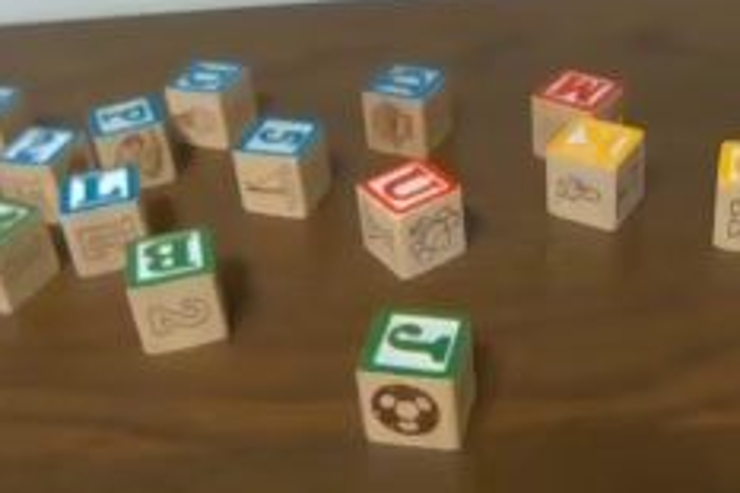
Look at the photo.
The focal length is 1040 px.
Suppose the wooden block @ x=414, y=201 leans over sideways onto the pale pineapple block @ x=595, y=151. Which side of the wooden block @ x=414, y=201 should be propped, left or right, camera's view? right
To bring the pale pineapple block @ x=595, y=151 toward the wooden block @ x=414, y=201, should the gripper drag it leftward in the image? yes
